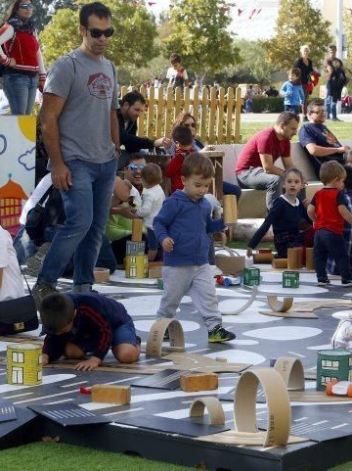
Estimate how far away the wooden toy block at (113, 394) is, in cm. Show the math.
Opposite edges: (90, 392), (130, 396)
Physical size ~ 21.3 cm
Apparent size = sqrt((130 - 90)**2 + (396 - 392)**2) = 40 px
Focal length ~ 1240 px
Depth = focal length * physical size / apparent size = 1240 * 21.3 / 40 = 660.3 cm
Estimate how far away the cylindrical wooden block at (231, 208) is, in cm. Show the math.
Opposite edges: (229, 195), (231, 224)
Physical size ~ 35.0 cm
Apparent size = sqrt((231 - 229)**2 + (224 - 195)**2) = 29 px
Depth = focal length * physical size / apparent size = 1240 * 35.0 / 29 = 1496.6 cm
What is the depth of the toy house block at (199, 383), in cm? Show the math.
Opposite edges: (179, 382), (218, 381)
Physical size ~ 21.7 cm
Apparent size = sqrt((218 - 179)**2 + (382 - 381)**2) = 39 px
Depth = focal length * physical size / apparent size = 1240 * 21.7 / 39 = 689.9 cm
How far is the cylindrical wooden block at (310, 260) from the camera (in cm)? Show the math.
Opposite edges: (308, 247), (310, 270)
Physical size ~ 23.6 cm
Apparent size = sqrt((310 - 308)**2 + (270 - 247)**2) = 23 px
Depth = focal length * physical size / apparent size = 1240 * 23.6 / 23 = 1272.3 cm
